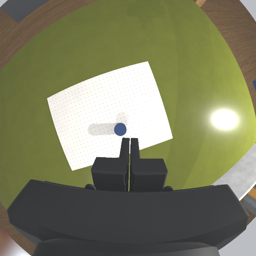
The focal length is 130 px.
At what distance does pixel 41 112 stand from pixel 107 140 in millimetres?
295

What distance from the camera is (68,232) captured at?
2.6cm

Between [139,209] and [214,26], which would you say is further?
[214,26]

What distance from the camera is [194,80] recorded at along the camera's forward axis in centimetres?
43.9

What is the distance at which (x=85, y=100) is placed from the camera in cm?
42.8

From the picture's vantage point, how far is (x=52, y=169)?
1.464ft

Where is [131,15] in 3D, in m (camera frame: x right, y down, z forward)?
(0.012, -0.488, 0.401)

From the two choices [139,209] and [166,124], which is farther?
[166,124]

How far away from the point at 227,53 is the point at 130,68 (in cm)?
52.9

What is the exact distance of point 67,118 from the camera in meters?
0.430

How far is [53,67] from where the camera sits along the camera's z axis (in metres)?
0.410

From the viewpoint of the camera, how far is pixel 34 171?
44.4cm

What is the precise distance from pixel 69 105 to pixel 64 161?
217 millimetres

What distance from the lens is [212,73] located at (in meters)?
0.439

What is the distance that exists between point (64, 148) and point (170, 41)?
23.73 inches

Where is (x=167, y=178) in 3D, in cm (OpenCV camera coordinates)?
(15.9, 20.5, 47.0)

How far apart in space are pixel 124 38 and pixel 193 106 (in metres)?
0.383

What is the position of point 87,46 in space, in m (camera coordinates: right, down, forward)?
(-0.157, -0.317, 0.409)

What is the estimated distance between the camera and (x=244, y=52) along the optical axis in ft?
4.326

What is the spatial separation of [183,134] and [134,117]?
0.668ft
